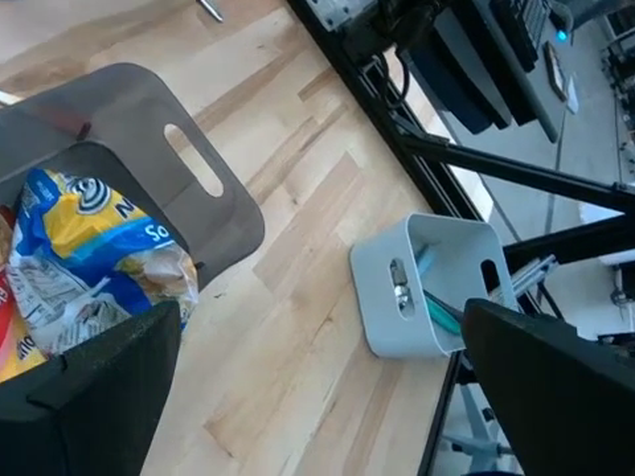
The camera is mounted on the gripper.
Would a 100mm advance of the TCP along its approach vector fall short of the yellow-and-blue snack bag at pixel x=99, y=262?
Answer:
Nope.
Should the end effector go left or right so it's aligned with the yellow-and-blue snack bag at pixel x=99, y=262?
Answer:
Left, no doubt.
